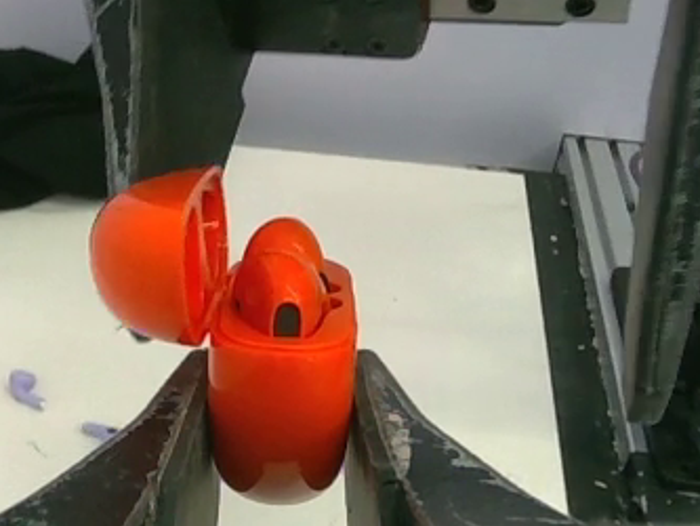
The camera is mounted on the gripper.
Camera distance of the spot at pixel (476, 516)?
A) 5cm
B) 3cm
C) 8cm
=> C
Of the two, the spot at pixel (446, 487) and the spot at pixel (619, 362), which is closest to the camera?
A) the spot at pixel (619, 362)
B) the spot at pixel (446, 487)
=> B
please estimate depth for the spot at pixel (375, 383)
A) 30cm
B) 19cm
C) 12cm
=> C
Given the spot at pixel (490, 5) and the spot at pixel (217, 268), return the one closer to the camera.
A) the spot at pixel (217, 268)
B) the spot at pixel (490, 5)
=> A
